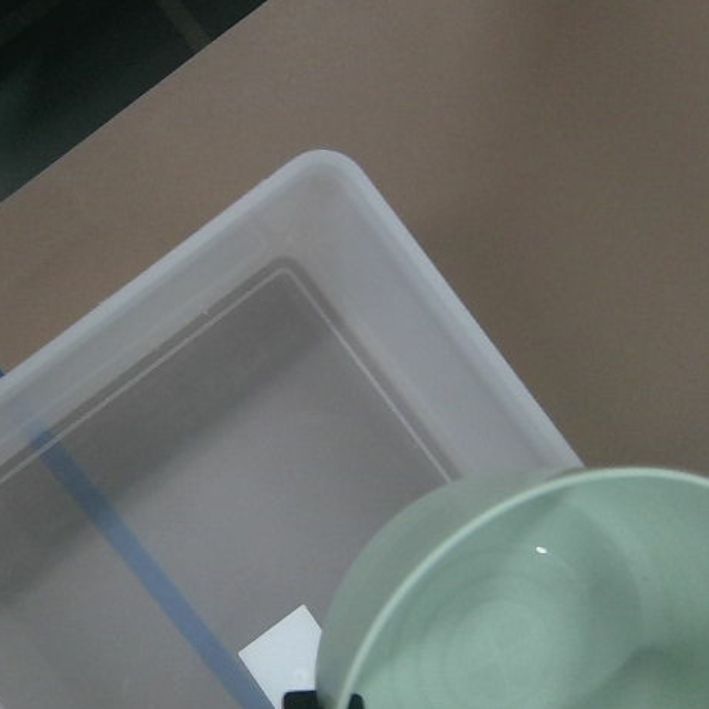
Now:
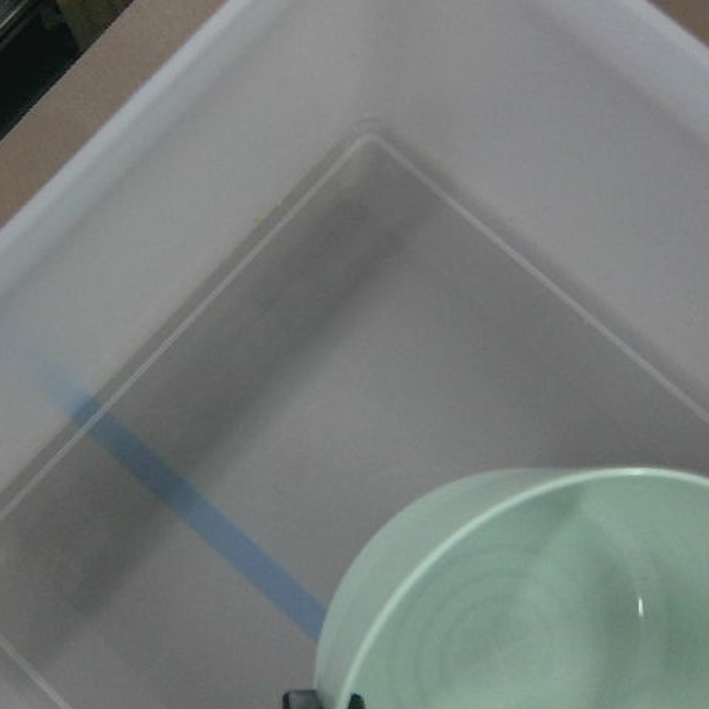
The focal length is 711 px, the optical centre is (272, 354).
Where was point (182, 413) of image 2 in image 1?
[116, 453]
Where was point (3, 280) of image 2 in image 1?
[11, 394]
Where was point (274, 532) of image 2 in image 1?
[170, 555]
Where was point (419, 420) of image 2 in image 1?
[294, 489]
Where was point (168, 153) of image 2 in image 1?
[142, 307]
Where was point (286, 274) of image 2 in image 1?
[216, 359]
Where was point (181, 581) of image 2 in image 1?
[93, 581]
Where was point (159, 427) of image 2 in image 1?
[96, 461]
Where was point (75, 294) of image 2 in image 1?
[55, 384]
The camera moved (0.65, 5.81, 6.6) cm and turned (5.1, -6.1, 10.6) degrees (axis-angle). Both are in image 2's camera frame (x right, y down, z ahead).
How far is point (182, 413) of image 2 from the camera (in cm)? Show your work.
In image 1: (116, 453)
Lens distortion: small
With the camera's turn undone = (116, 453) rotated by (-5.1, 6.1, -10.6) degrees = (218, 536)
Shift in y = 536 - 413 = 123 px
Pixels from centre = 536 - 354 = 182 px
Depth = (focal length * move down - pixels from centre * move ahead) / shift = (711 * 5.81 - 182 * 6.6) / 123 = (4130.91 - 1201.2) / 123 = 2929.71 / 123 = 23.8 cm
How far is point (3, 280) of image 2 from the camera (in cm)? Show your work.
In image 1: (11, 394)
Lens distortion: small
With the camera's turn undone = (11, 394) rotated by (-5.1, 6.1, -10.6) degrees = (108, 495)
Shift in y = 495 - 280 = 215 px
Pixels from centre = 495 - 354 = 141 px
Depth = (focal length * move down - pixels from centre * move ahead) / shift = (711 * 5.81 - 141 * 6.6) / 215 = (4130.91 - 930.6) / 215 = 3200.31 / 215 = 14.9 cm
